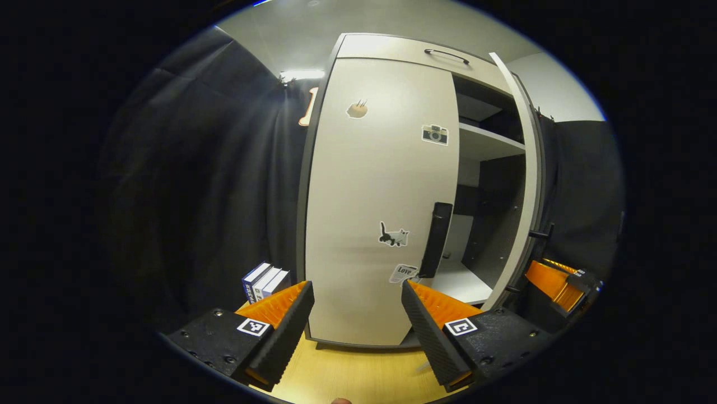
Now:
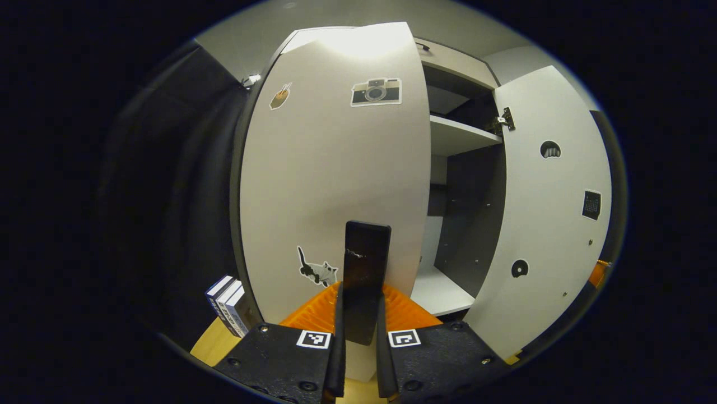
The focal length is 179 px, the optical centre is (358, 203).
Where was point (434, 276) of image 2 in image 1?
[458, 272]
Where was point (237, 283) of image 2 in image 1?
[274, 270]
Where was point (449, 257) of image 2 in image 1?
[476, 254]
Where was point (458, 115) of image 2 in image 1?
[492, 125]
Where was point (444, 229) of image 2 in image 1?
[473, 229]
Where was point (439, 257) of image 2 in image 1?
[467, 254]
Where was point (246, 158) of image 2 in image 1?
[317, 154]
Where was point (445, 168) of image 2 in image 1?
[478, 171]
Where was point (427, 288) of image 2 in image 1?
[449, 282]
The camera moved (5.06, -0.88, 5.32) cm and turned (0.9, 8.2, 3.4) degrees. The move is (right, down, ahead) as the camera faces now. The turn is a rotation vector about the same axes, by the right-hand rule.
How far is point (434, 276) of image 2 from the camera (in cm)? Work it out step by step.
Match in image 1: (458, 272)
Lens distortion: too large to triangulate
Depth by eye: about 49.9 cm
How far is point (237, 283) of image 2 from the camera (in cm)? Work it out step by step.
Match in image 1: (274, 270)
Lens distortion: too large to triangulate
Depth by eye: about 47.3 cm
